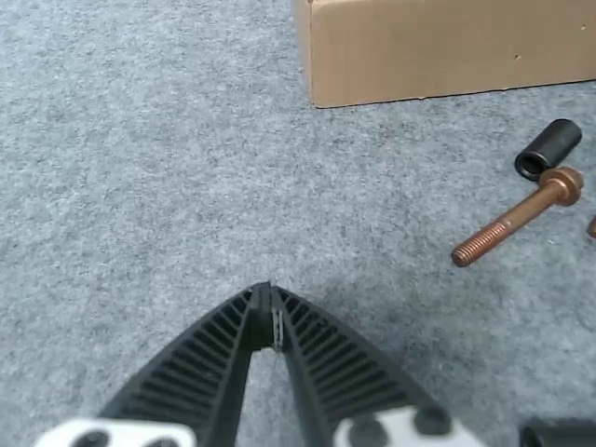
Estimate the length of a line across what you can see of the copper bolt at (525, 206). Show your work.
Actual span ≈ 7.1 cm
Opposite edges: (455, 248), (580, 174)
Span in pixels = sqrt((580 - 455)^2 + (248 - 174)^2) = 145 px
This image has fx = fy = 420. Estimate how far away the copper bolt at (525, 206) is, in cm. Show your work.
Distance from the camera = focal length * actual span / span in pixels = 420 * 7.1 / 145 = 20.6 cm
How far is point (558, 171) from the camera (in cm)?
20.3
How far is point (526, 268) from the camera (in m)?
0.19
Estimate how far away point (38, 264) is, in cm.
20.8
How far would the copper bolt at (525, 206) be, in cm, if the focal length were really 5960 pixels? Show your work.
Distance from the camera = focal length * actual span / span in pixels = 5960 * 7.1 / 145 = 291.8 cm
